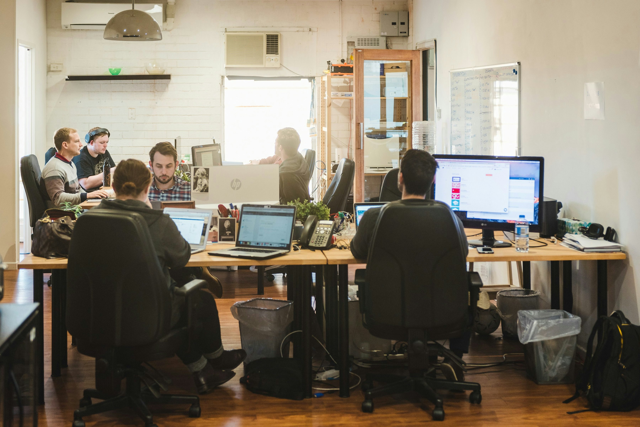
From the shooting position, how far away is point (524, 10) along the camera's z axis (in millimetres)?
3758

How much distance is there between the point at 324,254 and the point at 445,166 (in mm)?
871

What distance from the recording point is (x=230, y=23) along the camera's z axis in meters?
6.95

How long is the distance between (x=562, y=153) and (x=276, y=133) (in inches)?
186

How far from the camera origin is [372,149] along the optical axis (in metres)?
6.29

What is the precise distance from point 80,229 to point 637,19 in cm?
255

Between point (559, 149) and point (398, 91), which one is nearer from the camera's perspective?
point (559, 149)

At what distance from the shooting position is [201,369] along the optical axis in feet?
8.86

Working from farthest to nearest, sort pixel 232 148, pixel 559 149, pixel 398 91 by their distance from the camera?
pixel 232 148
pixel 398 91
pixel 559 149

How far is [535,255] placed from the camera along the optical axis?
2729 millimetres

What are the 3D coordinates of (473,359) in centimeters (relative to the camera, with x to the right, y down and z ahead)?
(85, 81, 319)

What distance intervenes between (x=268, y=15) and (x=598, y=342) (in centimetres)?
566

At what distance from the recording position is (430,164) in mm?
2449

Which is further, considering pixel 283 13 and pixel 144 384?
pixel 283 13

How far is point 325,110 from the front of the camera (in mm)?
6996

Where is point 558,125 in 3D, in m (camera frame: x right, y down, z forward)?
(1.38, -0.51, 3.35)

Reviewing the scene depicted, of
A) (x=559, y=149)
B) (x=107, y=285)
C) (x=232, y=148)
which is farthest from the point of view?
(x=232, y=148)

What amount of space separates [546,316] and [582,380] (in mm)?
386

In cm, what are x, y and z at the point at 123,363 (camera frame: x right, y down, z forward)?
(-78, 60, 231)

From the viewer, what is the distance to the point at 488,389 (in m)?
2.78

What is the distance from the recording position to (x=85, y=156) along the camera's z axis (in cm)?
577

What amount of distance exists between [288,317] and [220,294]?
0.62m

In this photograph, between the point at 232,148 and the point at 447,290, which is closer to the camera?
the point at 447,290
